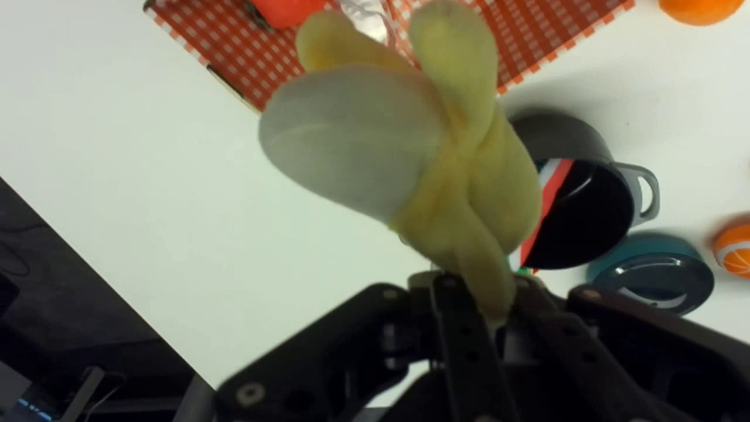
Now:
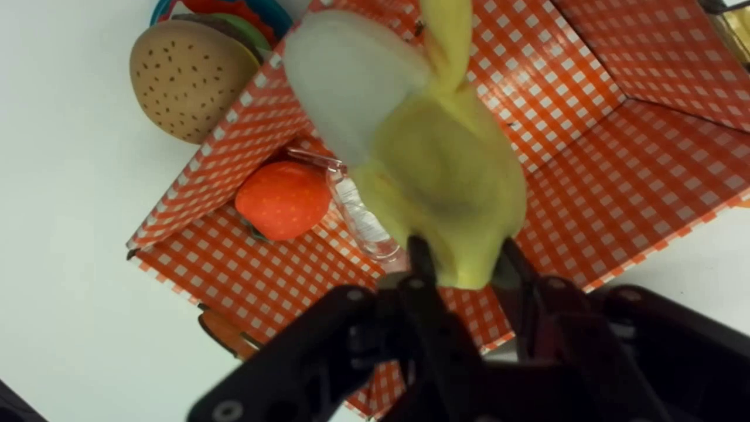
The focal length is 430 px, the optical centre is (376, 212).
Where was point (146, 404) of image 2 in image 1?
[145, 215]
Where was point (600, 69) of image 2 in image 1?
out of view
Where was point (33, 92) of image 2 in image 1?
out of view
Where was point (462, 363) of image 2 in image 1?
on the gripper
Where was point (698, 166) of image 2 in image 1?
out of view
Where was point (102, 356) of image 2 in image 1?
[104, 162]
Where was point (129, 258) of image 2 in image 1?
[145, 9]
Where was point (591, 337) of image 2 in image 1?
on the gripper
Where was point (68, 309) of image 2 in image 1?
[71, 109]
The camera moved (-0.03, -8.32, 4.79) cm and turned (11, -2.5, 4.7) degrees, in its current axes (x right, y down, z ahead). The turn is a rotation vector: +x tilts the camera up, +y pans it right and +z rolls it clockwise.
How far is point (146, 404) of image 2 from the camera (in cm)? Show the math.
Same point in image 1: (145, 215)
Lens distortion: small
Without the rotation = (145, 215) rotated by (-11, 2.5, -4.7) degrees = (168, 316)
Shift in y = 316 - 404 = -88 px
Pixels from centre = 316 - 212 = 104 px
Depth = (focal length * move down - pixels from centre * move ahead) / shift = (430 * (-8.32) - 104 * 4.79) / (-88) = (-3577.6 - 498.16) / (-88) = -4075.76 / (-88) = 46.3 cm
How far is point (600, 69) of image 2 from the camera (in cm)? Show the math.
Same point in image 1: out of view, so can't triangulate
Estimated depth ~ 24.6 cm
